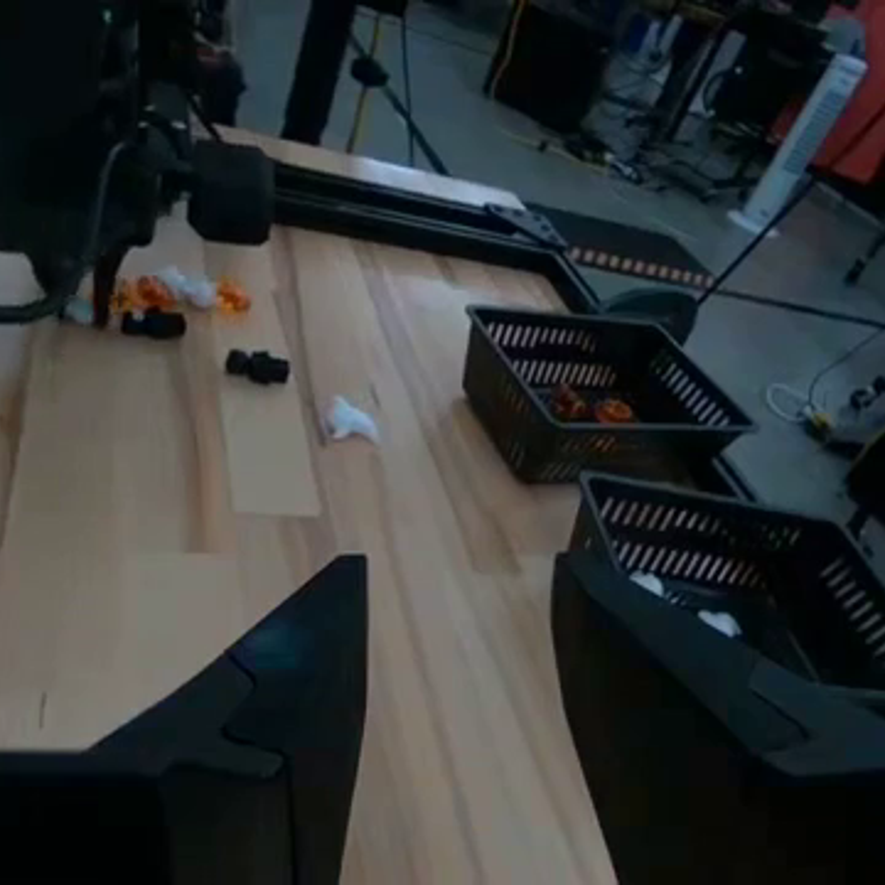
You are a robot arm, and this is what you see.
State the lateral offset of the black slotted bin at <534, 352> with respect to the gripper tips.
a: 3.4 inches right
b: 3.4 inches left
a: 3.4 inches right

If the gripper moves 20 inches in the direction it points, is it still short of the black slotted bin at <534, 352>, or not?
a: No
b: Yes
a: No

